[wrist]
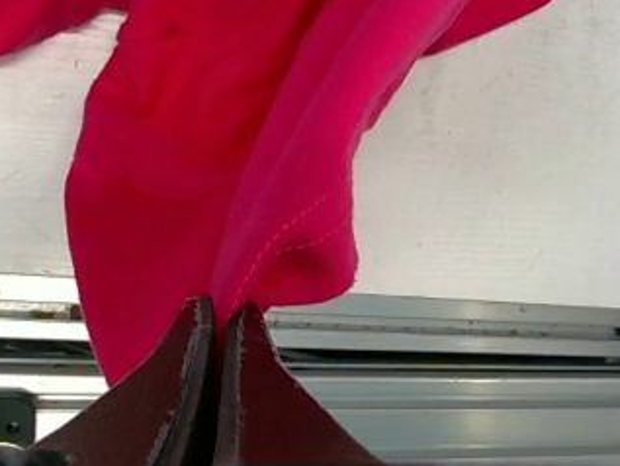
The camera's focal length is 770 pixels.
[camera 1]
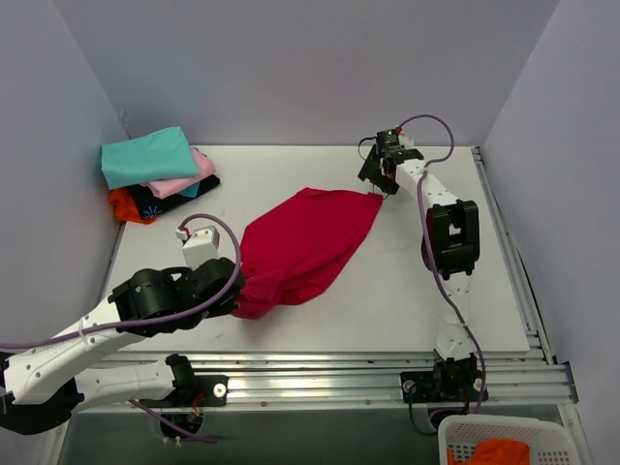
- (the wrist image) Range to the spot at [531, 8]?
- The spot at [531, 8] sits about 39 centimetres away.
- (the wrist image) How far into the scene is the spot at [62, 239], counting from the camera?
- Close to 35 centimetres.
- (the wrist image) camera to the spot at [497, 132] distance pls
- It's about 41 centimetres away.
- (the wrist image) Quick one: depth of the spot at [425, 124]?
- Looks like 39 centimetres.
